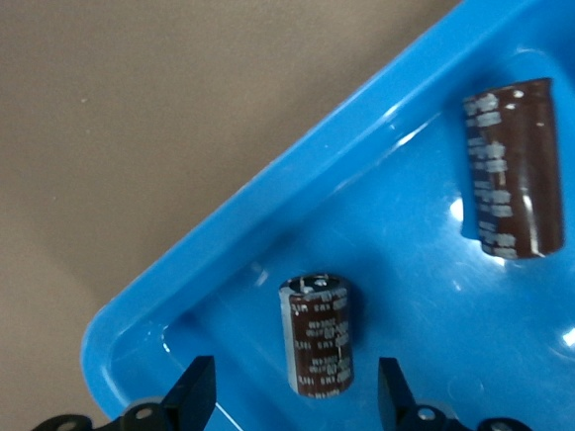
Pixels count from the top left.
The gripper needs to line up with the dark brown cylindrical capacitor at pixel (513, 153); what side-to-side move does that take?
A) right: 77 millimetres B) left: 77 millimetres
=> A
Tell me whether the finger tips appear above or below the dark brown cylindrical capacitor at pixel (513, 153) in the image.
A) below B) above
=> A
